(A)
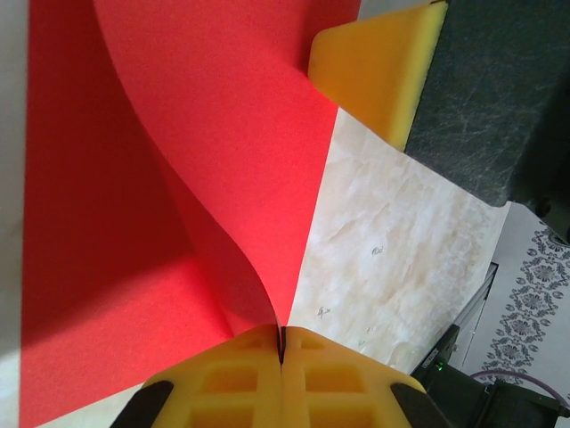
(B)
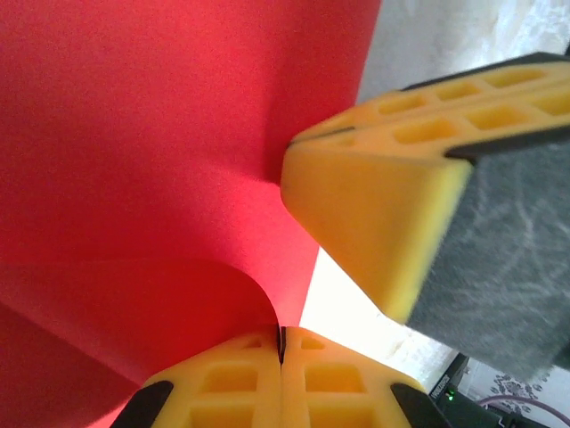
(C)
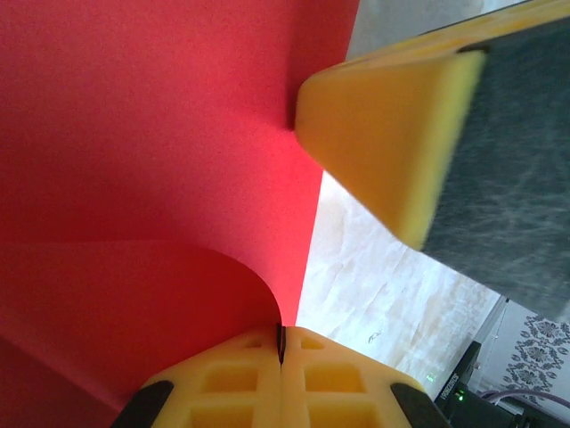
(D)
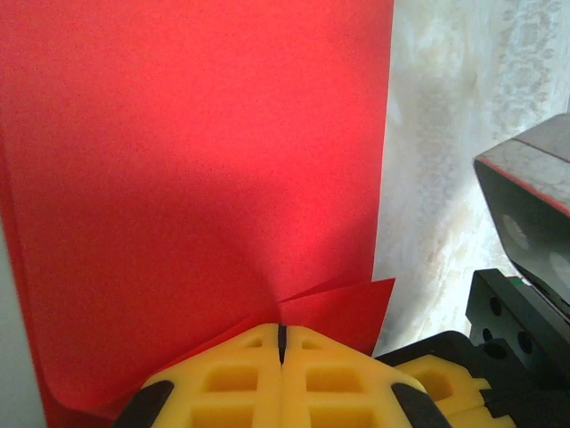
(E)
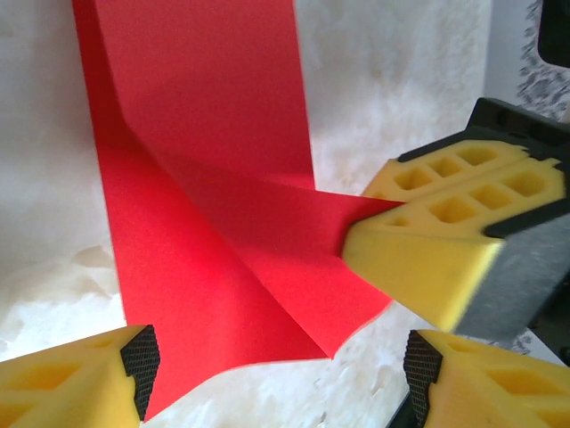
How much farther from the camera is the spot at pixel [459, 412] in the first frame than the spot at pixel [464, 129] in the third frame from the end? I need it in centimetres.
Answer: 34
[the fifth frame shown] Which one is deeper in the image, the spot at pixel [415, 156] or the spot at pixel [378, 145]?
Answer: spot at pixel [378, 145]
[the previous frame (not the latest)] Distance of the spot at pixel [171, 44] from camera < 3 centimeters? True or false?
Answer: False.
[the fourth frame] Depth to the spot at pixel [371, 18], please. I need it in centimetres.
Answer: 10
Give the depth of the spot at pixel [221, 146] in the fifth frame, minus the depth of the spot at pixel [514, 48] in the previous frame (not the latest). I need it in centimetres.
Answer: -7
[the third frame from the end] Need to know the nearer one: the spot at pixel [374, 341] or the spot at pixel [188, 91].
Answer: spot at pixel [188, 91]
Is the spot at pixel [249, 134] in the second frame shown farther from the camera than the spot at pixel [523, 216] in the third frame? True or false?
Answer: True.
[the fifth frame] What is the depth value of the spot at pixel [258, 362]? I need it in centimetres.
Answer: 20
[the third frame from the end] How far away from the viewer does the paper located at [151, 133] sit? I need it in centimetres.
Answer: 6
